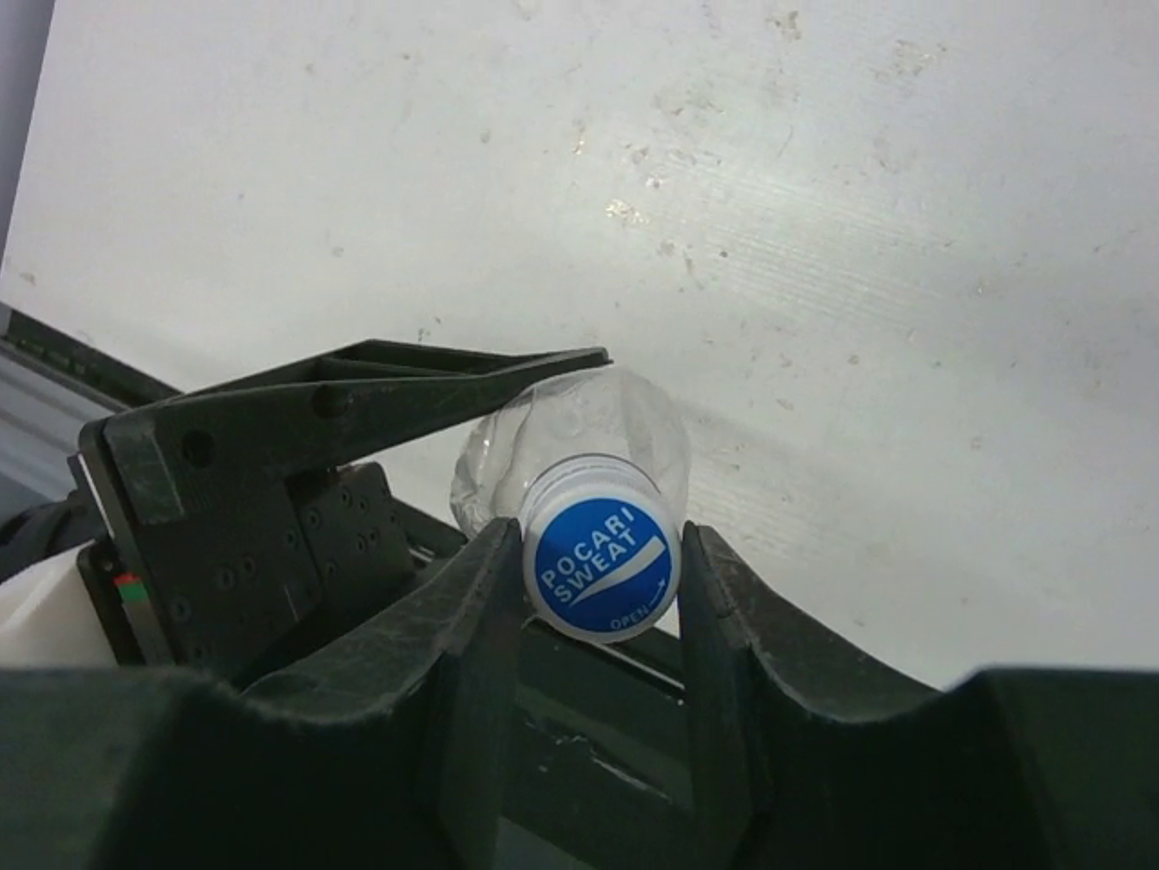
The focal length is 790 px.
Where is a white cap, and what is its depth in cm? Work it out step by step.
Pixel: (594, 517)
Endpoints: (599, 455), (599, 642)
Span in the image = 642 - 455 = 187 px
Actual span: about 3.4 cm
Distance from the camera = focal length * actual span / span in the image = 790 * 3.4 / 187 = 14.4 cm
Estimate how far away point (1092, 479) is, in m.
0.41
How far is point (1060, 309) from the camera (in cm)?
40.5
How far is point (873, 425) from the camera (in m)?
0.44
